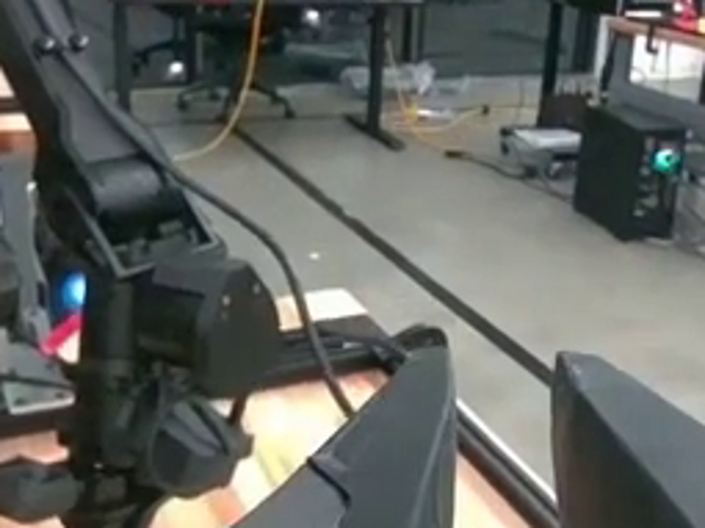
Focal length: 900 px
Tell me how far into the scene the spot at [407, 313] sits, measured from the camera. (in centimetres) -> 290.6
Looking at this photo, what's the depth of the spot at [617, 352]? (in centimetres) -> 270.3
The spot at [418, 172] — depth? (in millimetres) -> 4345
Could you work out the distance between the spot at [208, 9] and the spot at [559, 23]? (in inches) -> 68.3
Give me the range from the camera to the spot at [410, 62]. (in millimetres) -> 5339
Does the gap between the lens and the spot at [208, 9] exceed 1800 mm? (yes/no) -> yes
